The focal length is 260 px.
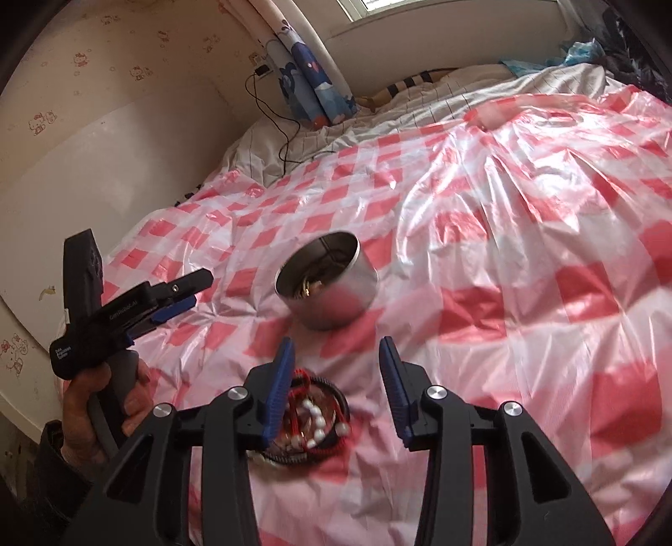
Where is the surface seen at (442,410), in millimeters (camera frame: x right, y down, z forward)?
(32, 39, 67)

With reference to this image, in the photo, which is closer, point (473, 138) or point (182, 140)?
point (473, 138)

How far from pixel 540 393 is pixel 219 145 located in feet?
4.27

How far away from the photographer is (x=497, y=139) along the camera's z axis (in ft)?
1.10

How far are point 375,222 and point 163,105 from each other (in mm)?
1106

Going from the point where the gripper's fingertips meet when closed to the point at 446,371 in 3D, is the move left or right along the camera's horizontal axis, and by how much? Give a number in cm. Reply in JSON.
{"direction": "right", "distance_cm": 7.0}

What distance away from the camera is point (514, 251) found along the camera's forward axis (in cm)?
19.2

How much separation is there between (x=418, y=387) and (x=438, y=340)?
0.11 m

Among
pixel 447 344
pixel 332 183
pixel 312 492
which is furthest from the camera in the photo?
pixel 332 183

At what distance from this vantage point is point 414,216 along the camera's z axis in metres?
0.30

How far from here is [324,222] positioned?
0.41 meters

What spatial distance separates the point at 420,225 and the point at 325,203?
24.4 centimetres

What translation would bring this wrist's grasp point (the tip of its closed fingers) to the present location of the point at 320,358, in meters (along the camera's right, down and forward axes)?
(-0.016, 0.031, 0.094)

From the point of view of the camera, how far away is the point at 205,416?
0.217 feet

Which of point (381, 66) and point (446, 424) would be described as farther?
point (381, 66)

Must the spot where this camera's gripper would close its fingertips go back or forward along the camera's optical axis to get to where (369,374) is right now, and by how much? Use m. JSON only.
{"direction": "forward", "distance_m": 0.057}

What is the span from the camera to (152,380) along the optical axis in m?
0.30

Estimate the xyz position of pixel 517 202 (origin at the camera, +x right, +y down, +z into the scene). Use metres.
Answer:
(0.192, -0.085, 0.219)

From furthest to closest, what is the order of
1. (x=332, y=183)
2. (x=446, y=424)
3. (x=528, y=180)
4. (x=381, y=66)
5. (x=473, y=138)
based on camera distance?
(x=381, y=66), (x=332, y=183), (x=473, y=138), (x=528, y=180), (x=446, y=424)

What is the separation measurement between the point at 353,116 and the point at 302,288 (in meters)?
0.84

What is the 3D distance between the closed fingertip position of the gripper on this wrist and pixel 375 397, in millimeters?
63

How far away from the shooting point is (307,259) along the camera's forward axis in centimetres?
30.3

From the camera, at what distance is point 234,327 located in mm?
339

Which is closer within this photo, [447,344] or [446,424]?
[446,424]

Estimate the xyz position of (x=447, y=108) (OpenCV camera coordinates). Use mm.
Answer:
(294, -467, 536)

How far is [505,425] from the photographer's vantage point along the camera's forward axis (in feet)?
0.18

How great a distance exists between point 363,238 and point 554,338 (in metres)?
0.25
